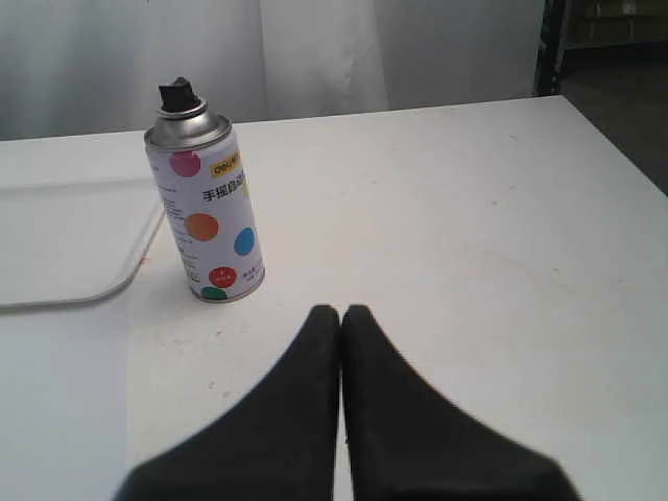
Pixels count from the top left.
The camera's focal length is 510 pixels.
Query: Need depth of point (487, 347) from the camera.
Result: around 34.9 cm
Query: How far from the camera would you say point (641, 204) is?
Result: around 47.8 cm
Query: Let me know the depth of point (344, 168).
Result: around 58.1 cm
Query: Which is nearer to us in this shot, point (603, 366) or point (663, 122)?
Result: point (603, 366)
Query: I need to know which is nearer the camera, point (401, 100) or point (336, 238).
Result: point (336, 238)
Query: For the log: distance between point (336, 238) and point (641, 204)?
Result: around 28.2 cm
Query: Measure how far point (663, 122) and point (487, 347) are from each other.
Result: around 251.7 cm
